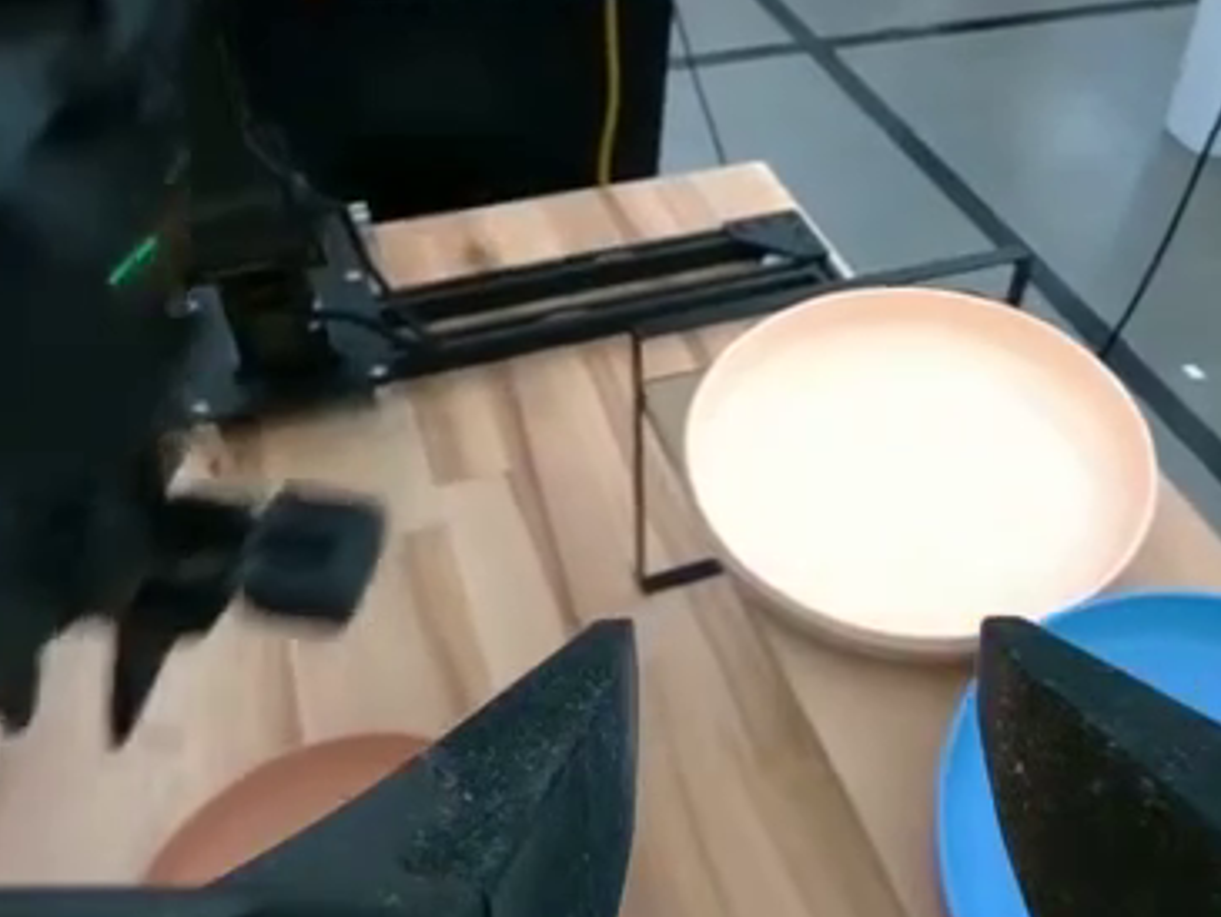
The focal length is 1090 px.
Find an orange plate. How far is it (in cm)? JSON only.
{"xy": [921, 460], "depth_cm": 48.5}
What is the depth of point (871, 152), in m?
2.678
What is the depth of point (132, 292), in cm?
21.9
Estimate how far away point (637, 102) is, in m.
1.655
